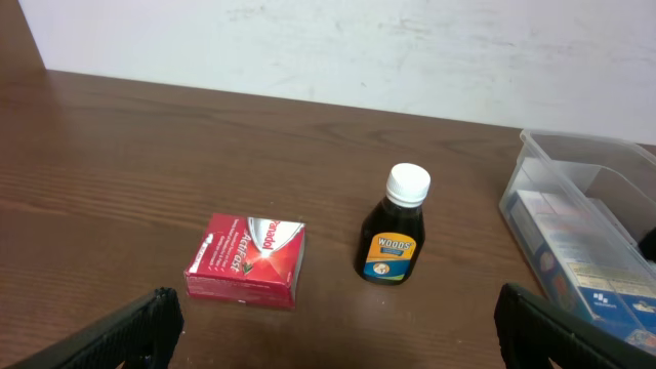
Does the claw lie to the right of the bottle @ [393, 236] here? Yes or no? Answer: No.
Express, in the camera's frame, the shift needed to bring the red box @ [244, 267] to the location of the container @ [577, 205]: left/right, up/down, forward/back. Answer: Right: 275 millimetres; up: 47 millimetres; forward: 16 millimetres.
